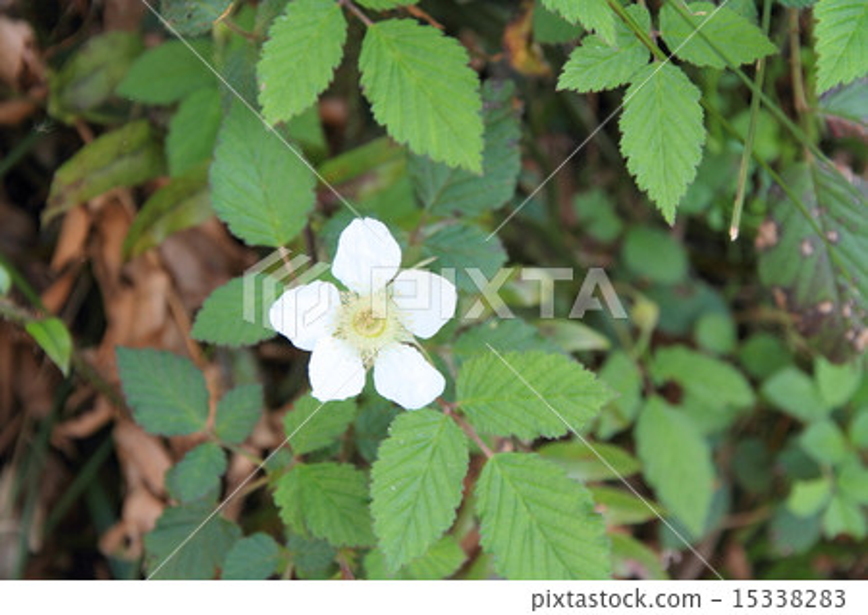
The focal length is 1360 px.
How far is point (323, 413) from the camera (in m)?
0.303
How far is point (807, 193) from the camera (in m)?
0.338
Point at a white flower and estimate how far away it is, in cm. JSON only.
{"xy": [369, 320], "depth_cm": 29.3}
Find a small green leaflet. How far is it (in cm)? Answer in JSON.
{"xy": [417, 484], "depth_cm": 27.6}
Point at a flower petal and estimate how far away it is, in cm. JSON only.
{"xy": [367, 257], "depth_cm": 28.4}
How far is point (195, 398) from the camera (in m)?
0.325
